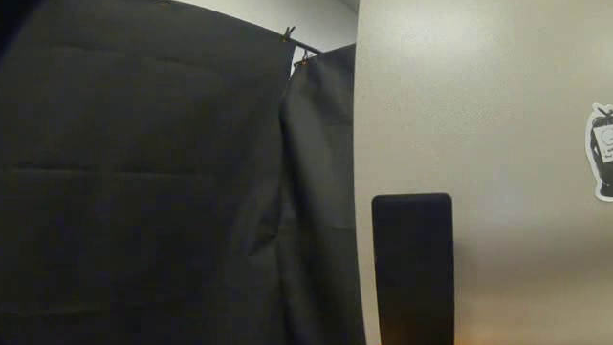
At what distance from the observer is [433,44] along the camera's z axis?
16.3 centimetres

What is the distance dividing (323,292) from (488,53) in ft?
2.457

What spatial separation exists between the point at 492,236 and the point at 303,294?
0.725m

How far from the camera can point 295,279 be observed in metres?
0.775

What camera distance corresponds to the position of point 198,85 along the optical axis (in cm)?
68.4

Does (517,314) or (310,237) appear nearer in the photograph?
(517,314)

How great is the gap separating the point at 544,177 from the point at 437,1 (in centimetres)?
15.2

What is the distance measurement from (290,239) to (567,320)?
73.5cm

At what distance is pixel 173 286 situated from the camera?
599 mm

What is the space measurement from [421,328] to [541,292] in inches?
2.77

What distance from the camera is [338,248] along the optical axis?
0.733 metres

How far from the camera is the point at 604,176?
0.093m

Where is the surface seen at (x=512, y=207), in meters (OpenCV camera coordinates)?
(0.098, 0.018, 0.122)

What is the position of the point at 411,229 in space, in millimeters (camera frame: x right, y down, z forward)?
(38, 24, 106)

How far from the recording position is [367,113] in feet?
0.614

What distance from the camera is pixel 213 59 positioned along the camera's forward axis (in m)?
0.699

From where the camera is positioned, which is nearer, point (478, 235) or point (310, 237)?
point (478, 235)

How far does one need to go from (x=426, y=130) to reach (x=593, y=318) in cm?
15.1

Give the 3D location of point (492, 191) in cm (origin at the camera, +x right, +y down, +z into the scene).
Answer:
(9.1, 0.9, 12.9)

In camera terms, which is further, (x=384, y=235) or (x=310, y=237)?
(x=310, y=237)

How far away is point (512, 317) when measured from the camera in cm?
11.2
